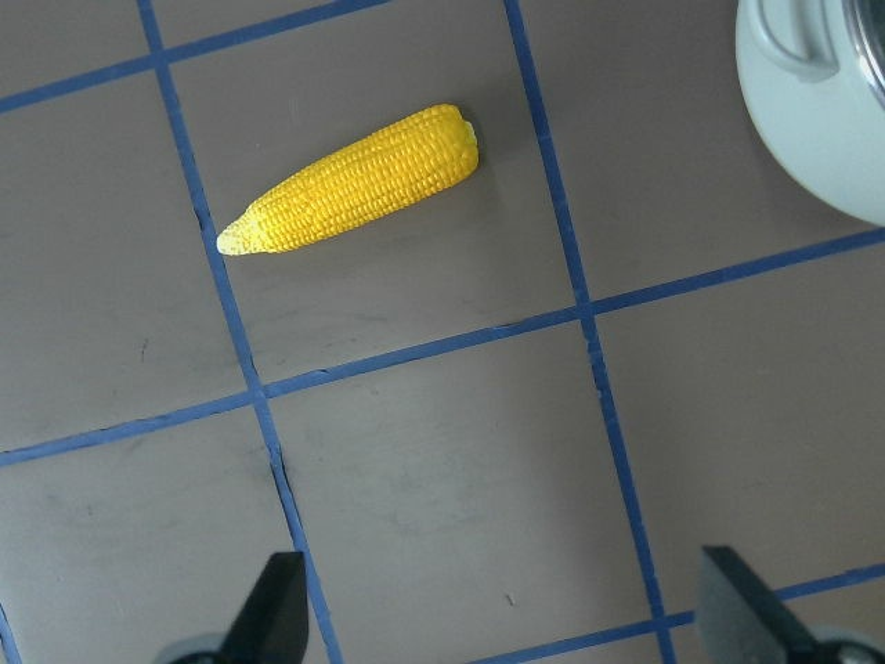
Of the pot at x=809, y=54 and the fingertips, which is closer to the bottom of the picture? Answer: the fingertips
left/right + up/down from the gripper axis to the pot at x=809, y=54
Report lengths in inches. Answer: right 6.6 in, up 7.0 in
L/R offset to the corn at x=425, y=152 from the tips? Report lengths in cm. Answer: left 2.5 cm
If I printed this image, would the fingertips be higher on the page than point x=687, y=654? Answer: yep
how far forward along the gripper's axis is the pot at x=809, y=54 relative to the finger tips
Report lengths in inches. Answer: 6.8 in
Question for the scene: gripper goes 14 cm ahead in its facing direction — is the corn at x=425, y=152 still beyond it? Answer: yep
